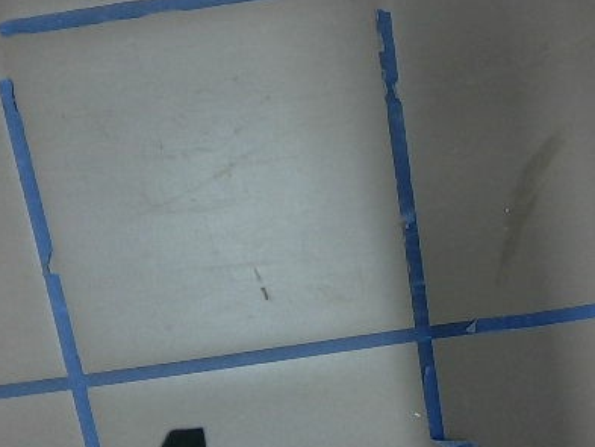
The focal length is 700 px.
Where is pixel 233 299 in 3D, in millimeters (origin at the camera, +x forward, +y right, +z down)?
(479, -42, 51)

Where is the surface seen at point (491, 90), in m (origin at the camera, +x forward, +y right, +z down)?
(0.432, 0.122, -0.084)

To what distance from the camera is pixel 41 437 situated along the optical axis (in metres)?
0.51

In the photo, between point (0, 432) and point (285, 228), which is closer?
point (285, 228)

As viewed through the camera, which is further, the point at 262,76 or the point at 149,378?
the point at 149,378

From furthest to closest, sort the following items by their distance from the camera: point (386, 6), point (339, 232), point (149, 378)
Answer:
point (149, 378)
point (339, 232)
point (386, 6)

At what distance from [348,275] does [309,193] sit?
0.202 feet

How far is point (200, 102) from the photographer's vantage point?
17.61 inches

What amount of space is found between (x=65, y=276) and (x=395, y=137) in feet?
0.78

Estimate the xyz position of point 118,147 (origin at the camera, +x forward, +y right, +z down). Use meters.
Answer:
(0.458, -0.113, -0.049)

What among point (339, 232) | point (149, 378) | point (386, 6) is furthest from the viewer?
point (149, 378)

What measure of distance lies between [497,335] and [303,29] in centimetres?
24.1

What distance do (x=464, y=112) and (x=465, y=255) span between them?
9.5 cm

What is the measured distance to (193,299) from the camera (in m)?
0.48

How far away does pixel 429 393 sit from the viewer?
1.598 ft

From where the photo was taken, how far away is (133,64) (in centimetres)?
44.4

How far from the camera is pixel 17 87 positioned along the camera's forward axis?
0.45m

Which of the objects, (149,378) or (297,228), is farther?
(149,378)

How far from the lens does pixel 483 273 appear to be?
18.22 inches

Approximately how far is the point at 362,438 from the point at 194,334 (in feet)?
0.46

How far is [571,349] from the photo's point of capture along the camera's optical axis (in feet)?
1.55

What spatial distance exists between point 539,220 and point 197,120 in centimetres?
23.1

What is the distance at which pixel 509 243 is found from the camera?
0.46 meters
